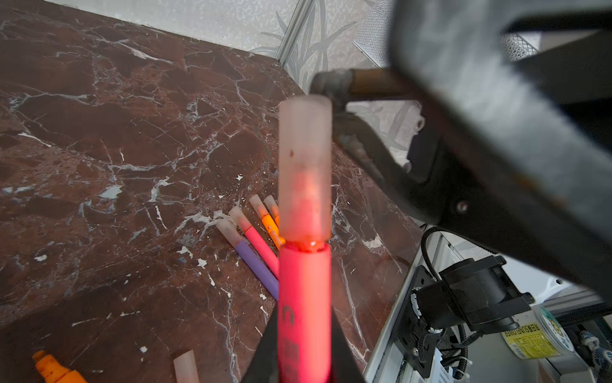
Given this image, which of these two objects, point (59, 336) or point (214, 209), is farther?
point (214, 209)

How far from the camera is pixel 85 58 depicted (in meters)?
0.33

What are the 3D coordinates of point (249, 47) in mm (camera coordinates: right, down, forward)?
(-179, -431, 691)

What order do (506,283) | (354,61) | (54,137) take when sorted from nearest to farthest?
(54,137)
(506,283)
(354,61)

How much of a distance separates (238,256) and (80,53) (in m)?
0.38

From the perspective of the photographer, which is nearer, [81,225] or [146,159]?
[81,225]

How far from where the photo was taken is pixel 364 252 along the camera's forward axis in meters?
0.41

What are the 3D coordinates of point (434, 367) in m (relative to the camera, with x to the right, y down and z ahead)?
(0.201, 0.258, 0.334)

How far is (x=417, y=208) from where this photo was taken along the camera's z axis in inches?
3.81

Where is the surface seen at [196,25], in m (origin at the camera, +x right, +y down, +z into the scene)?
(-0.278, -0.394, 0.551)

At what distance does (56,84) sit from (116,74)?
0.254 ft

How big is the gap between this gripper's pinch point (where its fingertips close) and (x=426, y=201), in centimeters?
7.2

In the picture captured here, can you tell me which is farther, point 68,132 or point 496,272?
point 496,272

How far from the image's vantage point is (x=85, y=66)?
31.7cm

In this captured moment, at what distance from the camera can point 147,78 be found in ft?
1.21

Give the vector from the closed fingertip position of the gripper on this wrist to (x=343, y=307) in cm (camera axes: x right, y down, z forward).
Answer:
(5.6, 10.8, 21.9)

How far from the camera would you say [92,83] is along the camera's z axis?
30.7 cm

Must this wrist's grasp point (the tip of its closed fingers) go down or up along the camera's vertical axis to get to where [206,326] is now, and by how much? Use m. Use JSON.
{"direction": "down", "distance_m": 0.077}

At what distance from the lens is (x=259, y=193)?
0.35 m

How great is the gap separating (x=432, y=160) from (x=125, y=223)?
287mm

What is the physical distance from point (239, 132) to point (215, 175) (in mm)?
122

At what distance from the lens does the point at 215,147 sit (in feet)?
1.18

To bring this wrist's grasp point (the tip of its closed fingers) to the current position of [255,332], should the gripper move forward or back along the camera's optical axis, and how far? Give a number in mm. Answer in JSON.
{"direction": "forward", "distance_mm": 141}

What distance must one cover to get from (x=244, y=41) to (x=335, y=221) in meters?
0.60

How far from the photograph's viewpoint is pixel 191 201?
284 mm

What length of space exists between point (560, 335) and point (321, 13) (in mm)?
957

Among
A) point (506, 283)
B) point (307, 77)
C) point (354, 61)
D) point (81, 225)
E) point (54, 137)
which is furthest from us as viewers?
point (307, 77)
